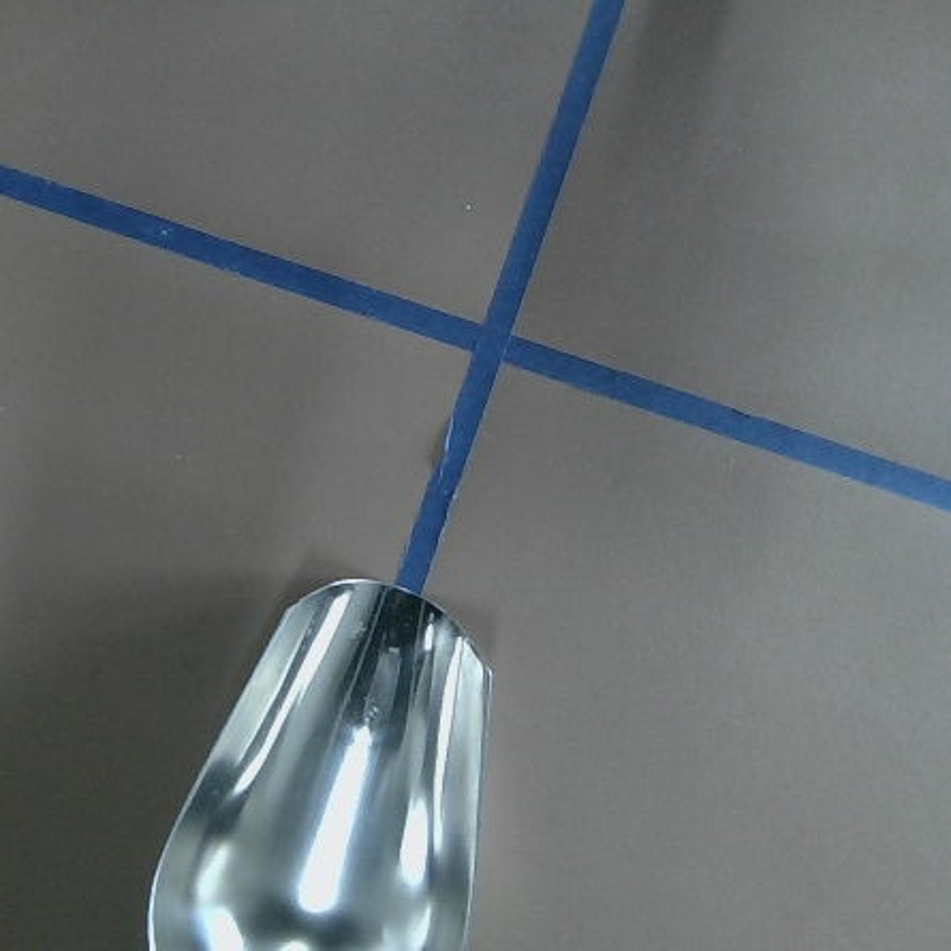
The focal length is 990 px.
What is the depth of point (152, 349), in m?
0.34
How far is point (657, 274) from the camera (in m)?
0.34
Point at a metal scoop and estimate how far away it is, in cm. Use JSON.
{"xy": [323, 834], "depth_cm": 31.2}
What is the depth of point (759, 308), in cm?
33.6
